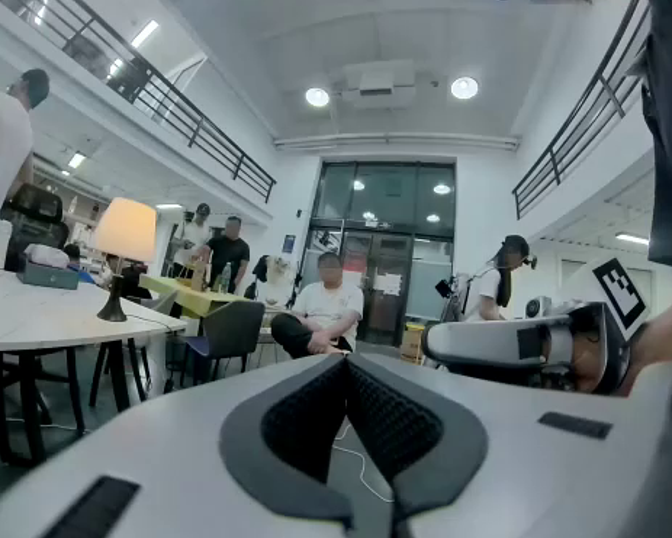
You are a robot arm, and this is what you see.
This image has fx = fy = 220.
Between the surface at (x=273, y=161) and the surface at (x=394, y=63), which is further from where the shot was taken? Answer in a sentence.
=> It's the surface at (x=273, y=161).
The surface at (x=481, y=239) — depth? Tell me briefly.
=> 3.99 m or so.
Need depth of the surface at (x=469, y=329) from the camera. Answer in a sentence.
=> It's about 0.13 m away.
Between the surface at (x=410, y=152) and the surface at (x=473, y=255), how far is it? Tell me briefly.
=> Close to 2.80 m.
Depth to the surface at (x=375, y=337), please. Answer in a sentence.
=> The depth is 4.60 m.
Depth reading at the surface at (x=410, y=152)? Tell me briefly.
=> Estimated at 4.63 m.
How far are the surface at (x=375, y=337) and the surface at (x=481, y=239) from each other? Answer in a sentence.
=> I get 3.02 m.
